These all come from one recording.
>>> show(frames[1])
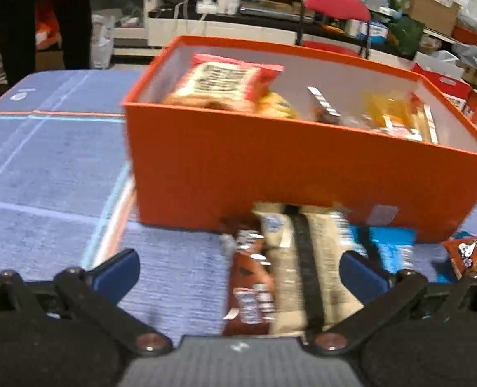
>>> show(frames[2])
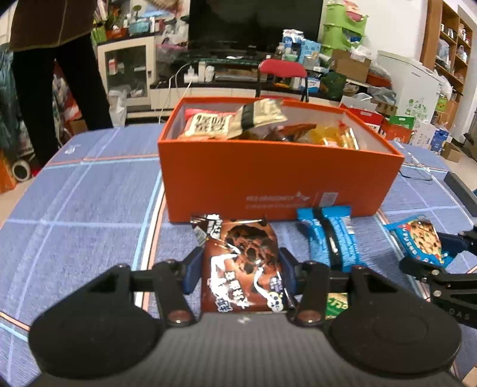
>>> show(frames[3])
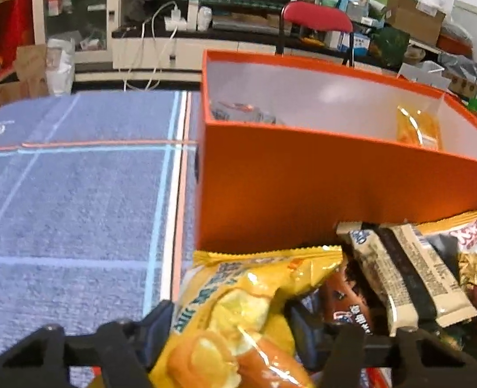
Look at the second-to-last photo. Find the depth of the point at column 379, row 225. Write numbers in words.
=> Two hundred seventy-four millimetres.
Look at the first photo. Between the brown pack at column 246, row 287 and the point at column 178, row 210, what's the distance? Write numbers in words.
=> Seventy-four millimetres.
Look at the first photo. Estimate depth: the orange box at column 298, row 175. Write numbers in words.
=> One hundred eighty-nine millimetres.
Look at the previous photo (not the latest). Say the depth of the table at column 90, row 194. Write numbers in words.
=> Two hundred seventy millimetres.
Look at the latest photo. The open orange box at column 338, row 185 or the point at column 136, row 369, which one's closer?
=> The point at column 136, row 369.
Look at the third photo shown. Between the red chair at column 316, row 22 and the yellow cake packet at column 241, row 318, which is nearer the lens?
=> The yellow cake packet.
